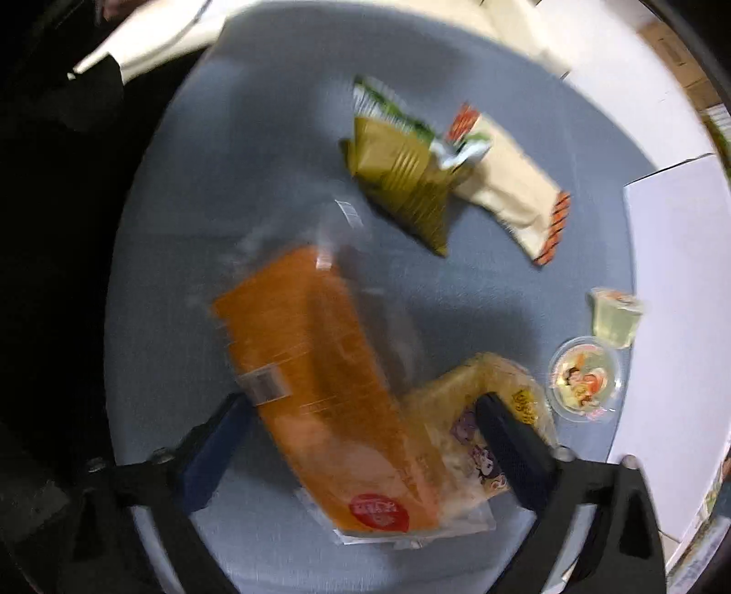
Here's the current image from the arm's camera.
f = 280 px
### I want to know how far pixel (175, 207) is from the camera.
It's 10.9cm away.

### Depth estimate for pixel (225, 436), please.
Estimated at 8.2cm.

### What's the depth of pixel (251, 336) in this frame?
It's roughly 9.5cm from the lens.

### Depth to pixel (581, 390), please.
It's roughly 10.7cm from the lens.

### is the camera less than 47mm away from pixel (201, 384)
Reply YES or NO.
NO

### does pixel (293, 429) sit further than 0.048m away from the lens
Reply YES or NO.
YES

